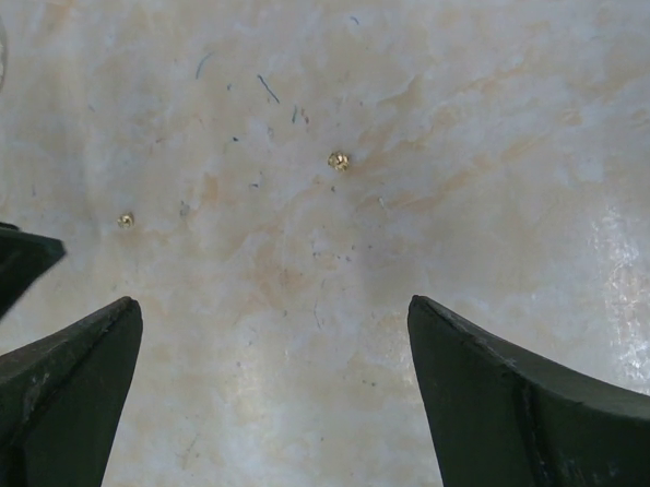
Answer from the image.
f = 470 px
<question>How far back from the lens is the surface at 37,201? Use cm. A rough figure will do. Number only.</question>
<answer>37</answer>
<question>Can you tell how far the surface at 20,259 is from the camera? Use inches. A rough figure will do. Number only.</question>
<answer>11</answer>
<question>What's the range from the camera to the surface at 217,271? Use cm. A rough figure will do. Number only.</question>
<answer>32</answer>
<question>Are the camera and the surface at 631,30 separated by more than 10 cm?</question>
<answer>Yes</answer>
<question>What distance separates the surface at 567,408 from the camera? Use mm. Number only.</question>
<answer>70</answer>
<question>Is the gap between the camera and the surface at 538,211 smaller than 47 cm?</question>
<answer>Yes</answer>
